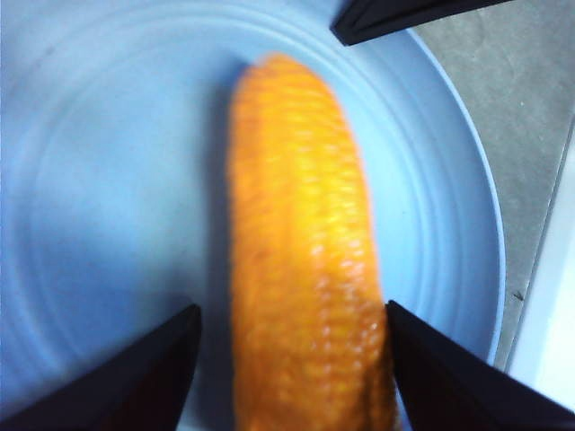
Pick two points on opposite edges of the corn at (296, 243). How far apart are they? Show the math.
True size ≈ 4.1 cm
Opposite edges: (232, 245), (372, 241)
Size in pixels = sqrt((372 - 232)^2 + (245 - 241)^2) = 140 px
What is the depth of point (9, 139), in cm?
12.2
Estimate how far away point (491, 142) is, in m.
0.297
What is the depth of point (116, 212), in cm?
13.3
